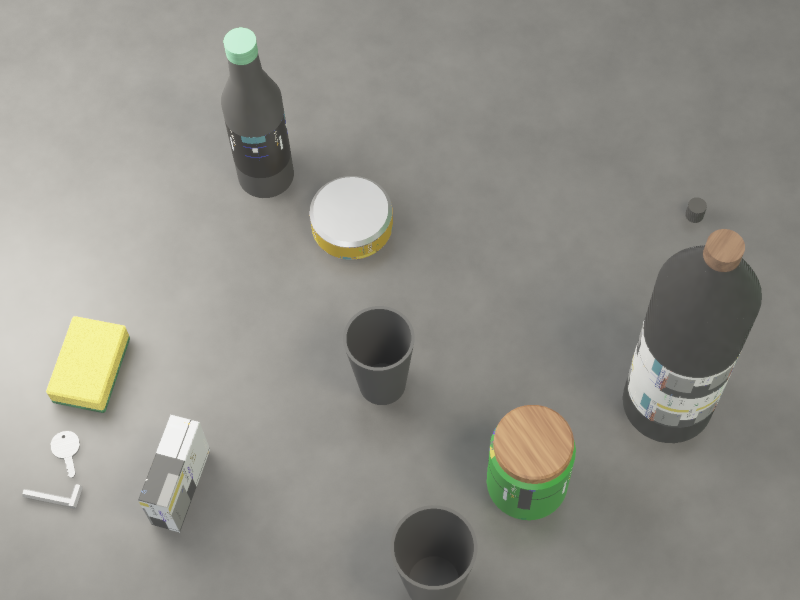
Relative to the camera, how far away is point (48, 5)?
163.3 centimetres

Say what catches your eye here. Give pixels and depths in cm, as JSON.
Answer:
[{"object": "hex key", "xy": [55, 498], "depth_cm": 135.5}, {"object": "sponge", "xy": [88, 364], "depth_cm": 139.7}]

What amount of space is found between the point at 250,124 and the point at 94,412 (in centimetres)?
32.1

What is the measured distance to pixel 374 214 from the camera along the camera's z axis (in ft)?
4.782

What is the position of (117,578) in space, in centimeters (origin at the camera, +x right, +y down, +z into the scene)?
(-26.2, 25.9, 132.6)

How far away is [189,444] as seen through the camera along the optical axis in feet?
4.293

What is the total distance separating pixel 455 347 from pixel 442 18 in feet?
1.347

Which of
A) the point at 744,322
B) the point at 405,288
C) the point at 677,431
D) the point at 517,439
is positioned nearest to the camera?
the point at 744,322

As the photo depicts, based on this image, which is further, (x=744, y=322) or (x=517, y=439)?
(x=517, y=439)

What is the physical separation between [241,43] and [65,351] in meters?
0.351

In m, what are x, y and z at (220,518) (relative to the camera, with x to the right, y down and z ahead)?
(-0.170, 0.207, 1.350)

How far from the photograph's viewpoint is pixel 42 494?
1.357 meters

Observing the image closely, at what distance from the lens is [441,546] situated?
130.3 centimetres

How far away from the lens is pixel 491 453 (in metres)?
1.277

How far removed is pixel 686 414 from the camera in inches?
51.59

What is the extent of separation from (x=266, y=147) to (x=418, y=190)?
0.178 meters

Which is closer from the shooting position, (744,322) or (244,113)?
(744,322)

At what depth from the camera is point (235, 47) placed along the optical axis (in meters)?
1.315
